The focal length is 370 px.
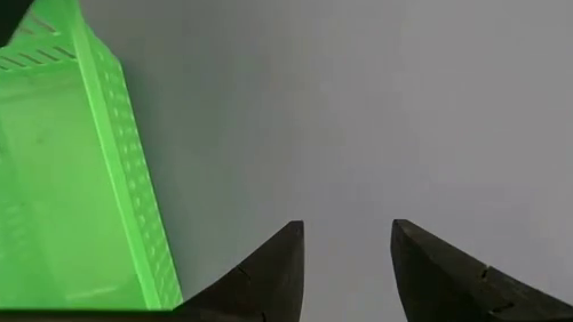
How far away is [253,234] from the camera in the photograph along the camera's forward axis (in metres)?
0.174

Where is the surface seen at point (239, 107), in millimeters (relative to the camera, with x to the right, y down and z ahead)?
(-21, -24, 169)

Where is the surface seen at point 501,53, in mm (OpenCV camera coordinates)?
(103, -52, 172)

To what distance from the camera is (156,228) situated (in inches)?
6.16

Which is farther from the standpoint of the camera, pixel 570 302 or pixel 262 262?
pixel 570 302

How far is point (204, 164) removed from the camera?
0.170 metres

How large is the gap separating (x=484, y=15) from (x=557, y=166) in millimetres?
85

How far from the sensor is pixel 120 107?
0.478 ft

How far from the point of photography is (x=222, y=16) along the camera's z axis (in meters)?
0.165

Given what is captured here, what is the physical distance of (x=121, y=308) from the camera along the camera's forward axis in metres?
0.172

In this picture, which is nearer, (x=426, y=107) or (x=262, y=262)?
(x=262, y=262)

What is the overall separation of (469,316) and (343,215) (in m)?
0.115

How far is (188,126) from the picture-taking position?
16.8 centimetres

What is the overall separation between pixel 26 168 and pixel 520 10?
235 mm

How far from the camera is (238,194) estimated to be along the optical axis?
17.2 cm

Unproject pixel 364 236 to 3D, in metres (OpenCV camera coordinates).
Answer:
(0.038, 0.037, 0.177)

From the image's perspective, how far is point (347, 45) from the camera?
0.552 feet

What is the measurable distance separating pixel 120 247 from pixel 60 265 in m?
0.028

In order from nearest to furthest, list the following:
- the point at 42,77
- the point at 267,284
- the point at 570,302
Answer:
1. the point at 267,284
2. the point at 42,77
3. the point at 570,302

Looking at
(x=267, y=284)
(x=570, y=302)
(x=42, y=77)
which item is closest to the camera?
(x=267, y=284)

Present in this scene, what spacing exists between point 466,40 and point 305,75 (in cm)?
7.8

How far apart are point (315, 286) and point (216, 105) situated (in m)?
0.097
